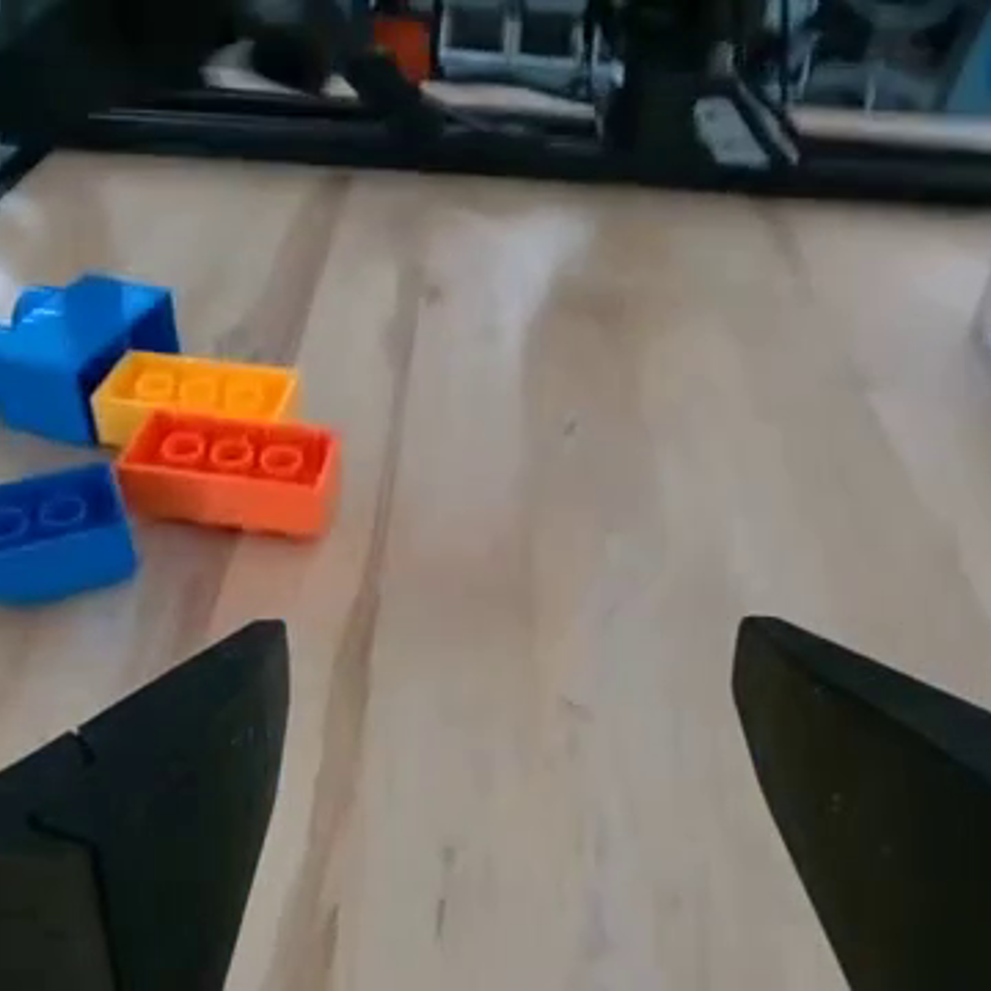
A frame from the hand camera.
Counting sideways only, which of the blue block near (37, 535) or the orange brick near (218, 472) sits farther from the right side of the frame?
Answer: The blue block.
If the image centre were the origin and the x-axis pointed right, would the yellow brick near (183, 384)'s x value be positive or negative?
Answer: Negative.
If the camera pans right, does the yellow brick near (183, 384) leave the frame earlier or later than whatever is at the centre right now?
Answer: Earlier.
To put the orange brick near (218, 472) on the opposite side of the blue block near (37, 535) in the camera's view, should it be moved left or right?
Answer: Left.
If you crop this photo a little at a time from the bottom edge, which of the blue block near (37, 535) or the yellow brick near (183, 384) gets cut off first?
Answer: The blue block.
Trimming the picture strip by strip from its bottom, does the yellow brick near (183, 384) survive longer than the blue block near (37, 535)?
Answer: Yes.
